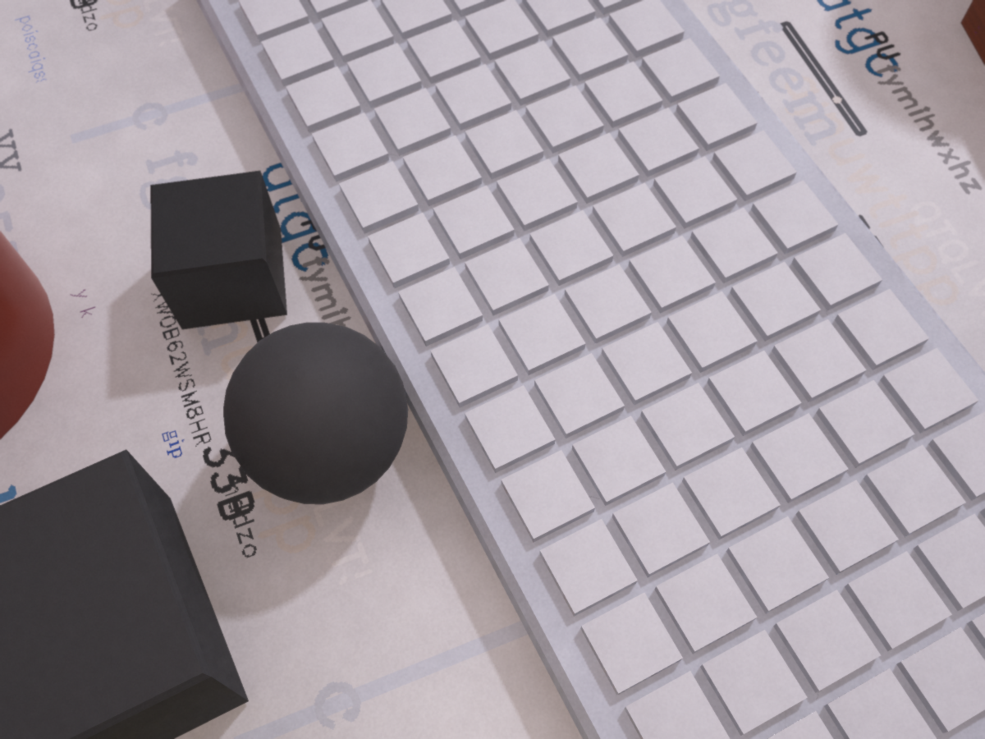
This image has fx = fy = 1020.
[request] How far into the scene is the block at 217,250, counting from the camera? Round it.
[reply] 25 cm
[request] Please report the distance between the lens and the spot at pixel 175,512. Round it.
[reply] 25 cm
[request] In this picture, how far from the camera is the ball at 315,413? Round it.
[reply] 22 cm
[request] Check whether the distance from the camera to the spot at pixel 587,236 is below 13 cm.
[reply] no
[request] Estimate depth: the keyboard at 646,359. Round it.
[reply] 25 cm
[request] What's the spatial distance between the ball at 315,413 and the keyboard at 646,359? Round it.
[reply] 8 cm
